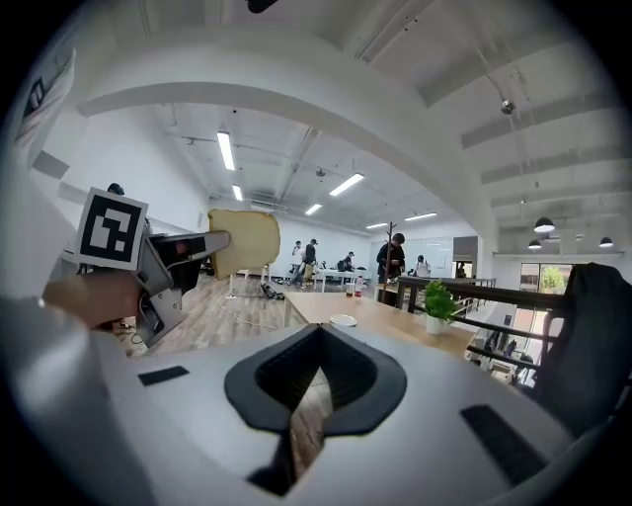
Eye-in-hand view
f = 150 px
Which is the more faraway one, the surface at (287, 137) or the surface at (322, 232)? Answer: the surface at (322, 232)
Which is the more faraway one, the surface at (399, 210) or the surface at (219, 307)? Answer: the surface at (399, 210)
Which is the more faraway one, the surface at (316, 304) or the surface at (283, 257)? Answer: the surface at (283, 257)
Work out how far the surface at (367, 226) is from the camera's viewpoint. Answer: 7.08m
